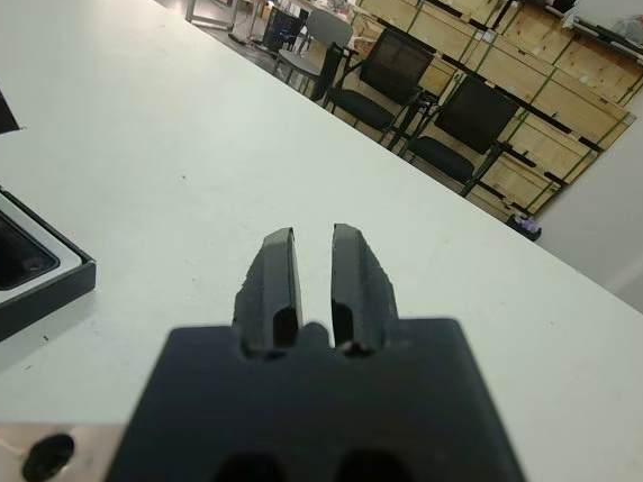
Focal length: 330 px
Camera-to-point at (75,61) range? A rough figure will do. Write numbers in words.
thirty-seven centimetres
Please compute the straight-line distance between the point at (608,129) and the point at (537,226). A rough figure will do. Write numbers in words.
eighty-one centimetres
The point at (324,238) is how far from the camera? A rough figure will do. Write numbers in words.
thirty-one centimetres
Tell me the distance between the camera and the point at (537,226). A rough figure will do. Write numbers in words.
two hundred sixty-two centimetres
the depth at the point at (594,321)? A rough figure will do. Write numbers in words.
forty-four centimetres
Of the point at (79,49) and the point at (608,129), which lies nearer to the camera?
the point at (79,49)
